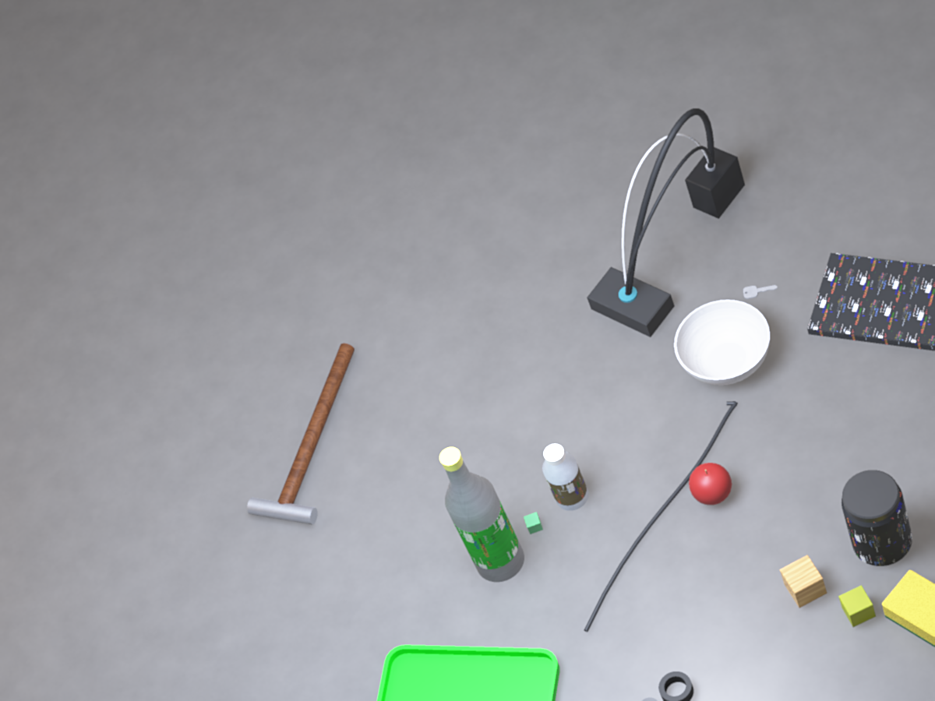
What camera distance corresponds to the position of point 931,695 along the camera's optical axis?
3756 millimetres

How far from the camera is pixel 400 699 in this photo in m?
3.96

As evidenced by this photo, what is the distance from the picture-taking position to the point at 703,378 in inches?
160.87

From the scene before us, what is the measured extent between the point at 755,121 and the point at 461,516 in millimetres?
945

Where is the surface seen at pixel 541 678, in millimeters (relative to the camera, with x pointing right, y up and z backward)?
(108, -481, -3925)

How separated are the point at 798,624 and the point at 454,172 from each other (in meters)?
1.07

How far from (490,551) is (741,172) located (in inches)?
31.29

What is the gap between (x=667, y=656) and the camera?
3.90 metres

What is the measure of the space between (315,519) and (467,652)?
1.211ft

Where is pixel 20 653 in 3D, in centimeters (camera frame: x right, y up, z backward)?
(-69.9, -47.4, -418.6)

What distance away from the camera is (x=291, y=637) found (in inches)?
160.50

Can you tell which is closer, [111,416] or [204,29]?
[111,416]

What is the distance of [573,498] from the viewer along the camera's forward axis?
4052mm

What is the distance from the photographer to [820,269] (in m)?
4.21

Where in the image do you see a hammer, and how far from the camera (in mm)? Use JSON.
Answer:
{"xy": [305, 451], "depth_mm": 4237}

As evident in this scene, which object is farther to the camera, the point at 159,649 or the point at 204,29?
the point at 204,29

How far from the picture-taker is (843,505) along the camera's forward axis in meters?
3.82

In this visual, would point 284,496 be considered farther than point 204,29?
No
